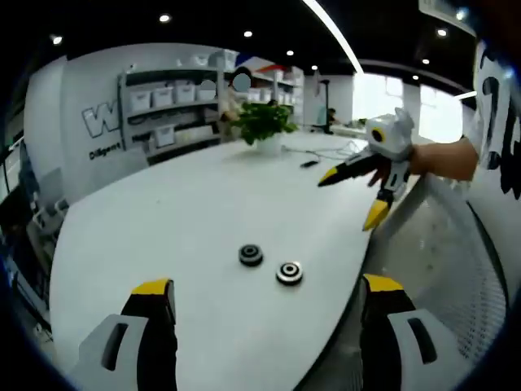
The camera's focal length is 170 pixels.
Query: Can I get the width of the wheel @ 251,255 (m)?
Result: 0.043 m
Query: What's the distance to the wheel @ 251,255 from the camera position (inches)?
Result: 11.4 in
